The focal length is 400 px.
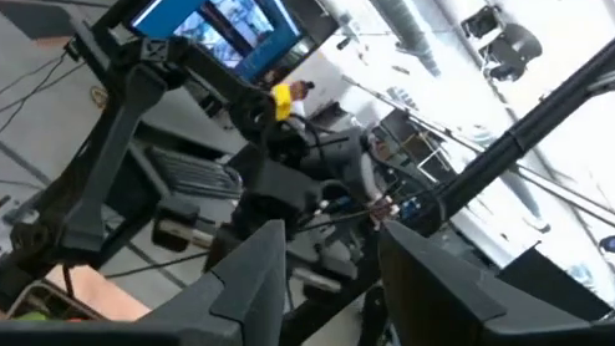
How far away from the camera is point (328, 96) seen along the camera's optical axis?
15.790 ft

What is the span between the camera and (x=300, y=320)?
24.90 inches

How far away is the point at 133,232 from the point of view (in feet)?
5.636

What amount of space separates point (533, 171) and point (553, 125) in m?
4.289

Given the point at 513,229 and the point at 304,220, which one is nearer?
the point at 304,220

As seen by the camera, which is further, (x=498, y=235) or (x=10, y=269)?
(x=498, y=235)

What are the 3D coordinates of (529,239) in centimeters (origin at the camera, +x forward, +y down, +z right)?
(440.9, 71.7, 238.9)

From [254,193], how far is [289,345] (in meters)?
0.404

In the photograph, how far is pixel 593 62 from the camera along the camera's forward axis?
0.563 metres

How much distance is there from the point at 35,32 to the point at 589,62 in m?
3.936

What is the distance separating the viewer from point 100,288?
2.233 feet

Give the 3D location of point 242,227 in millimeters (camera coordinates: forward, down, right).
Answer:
(348, 47, -57)

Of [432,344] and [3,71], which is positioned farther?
[3,71]

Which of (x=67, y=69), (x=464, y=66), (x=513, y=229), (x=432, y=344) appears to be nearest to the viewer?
(x=432, y=344)

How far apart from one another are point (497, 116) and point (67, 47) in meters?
3.941

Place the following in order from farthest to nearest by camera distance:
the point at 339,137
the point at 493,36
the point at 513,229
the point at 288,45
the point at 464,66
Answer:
the point at 513,229 > the point at 464,66 > the point at 493,36 > the point at 288,45 > the point at 339,137

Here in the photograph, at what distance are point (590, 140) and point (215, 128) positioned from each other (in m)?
3.516

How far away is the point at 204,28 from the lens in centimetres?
127.1

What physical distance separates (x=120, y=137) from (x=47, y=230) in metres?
0.153

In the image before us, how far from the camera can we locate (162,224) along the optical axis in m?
0.347

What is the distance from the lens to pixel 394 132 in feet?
15.381

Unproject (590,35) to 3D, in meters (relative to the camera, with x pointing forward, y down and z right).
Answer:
(2.921, -0.985, 2.024)

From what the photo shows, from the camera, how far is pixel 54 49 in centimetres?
332.2
